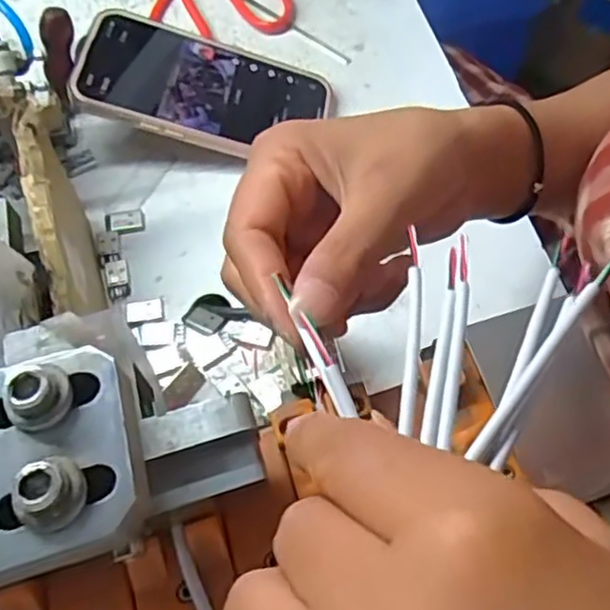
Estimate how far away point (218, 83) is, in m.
0.418
